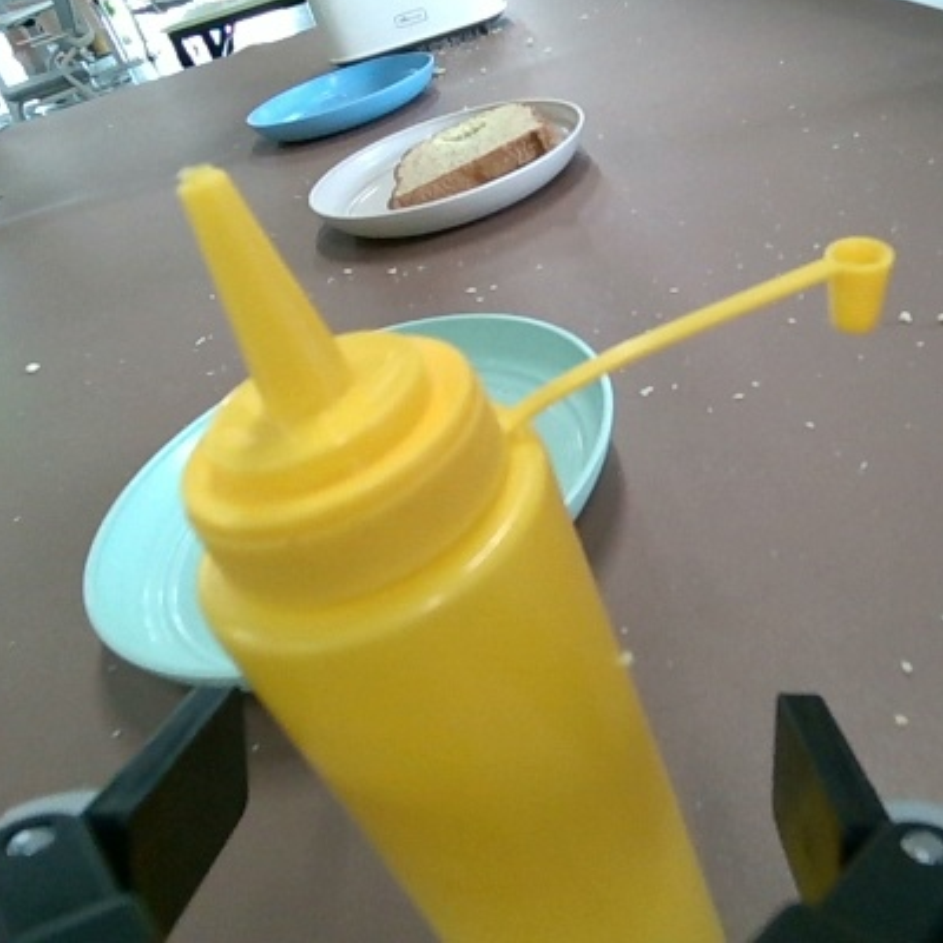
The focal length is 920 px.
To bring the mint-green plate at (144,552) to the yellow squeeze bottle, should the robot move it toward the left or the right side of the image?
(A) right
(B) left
A
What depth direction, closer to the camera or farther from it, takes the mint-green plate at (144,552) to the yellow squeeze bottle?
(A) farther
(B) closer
B
